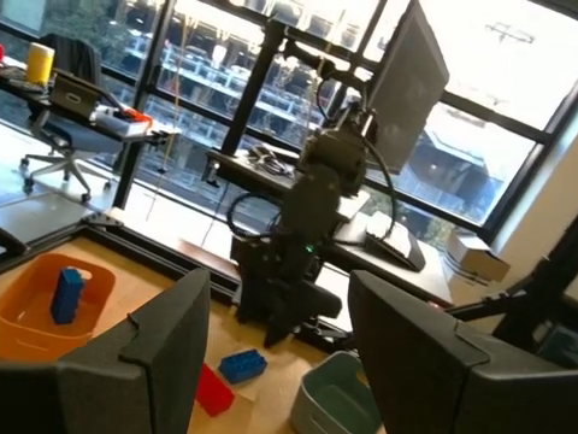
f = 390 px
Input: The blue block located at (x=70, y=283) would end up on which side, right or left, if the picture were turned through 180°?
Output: right
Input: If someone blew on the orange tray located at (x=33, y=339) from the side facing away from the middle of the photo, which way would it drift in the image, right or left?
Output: right
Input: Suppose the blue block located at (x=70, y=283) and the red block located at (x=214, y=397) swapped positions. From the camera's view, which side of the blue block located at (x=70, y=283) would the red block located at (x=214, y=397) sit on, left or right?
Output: left
